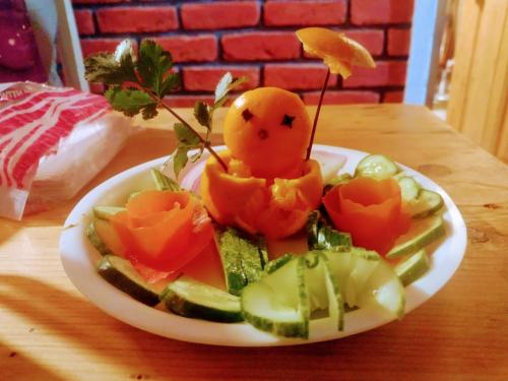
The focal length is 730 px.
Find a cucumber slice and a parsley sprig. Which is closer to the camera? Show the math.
Cucumber slice: at (279, 302), depth ≈ 43.8 cm
Parsley sprig: at (151, 90), depth ≈ 51.8 cm
Compare the depths: 43.8 < 51.8
Closer to the camera: cucumber slice
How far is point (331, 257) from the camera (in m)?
0.446
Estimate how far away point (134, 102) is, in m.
0.513
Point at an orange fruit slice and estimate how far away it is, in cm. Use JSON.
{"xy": [334, 50], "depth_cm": 50.5}
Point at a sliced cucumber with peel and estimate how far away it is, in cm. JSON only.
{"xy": [201, 301], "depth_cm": 45.0}
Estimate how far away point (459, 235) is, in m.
0.507
